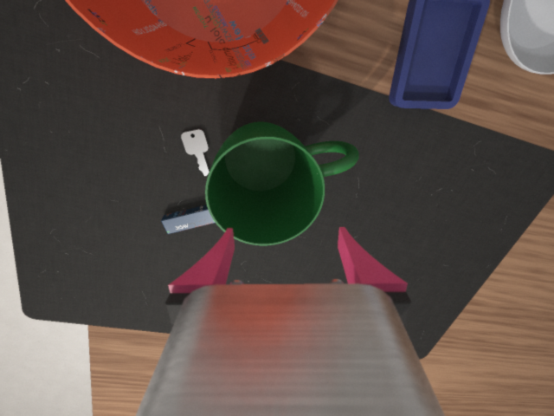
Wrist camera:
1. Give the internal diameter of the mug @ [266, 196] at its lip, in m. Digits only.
0.083
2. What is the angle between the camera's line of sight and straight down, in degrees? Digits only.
28
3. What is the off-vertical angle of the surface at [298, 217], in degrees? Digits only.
2
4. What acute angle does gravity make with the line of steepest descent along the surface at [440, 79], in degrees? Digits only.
90
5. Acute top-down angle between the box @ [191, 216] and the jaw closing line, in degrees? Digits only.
11
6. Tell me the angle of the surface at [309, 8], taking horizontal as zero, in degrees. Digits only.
71
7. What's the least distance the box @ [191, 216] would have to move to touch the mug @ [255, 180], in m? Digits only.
0.025
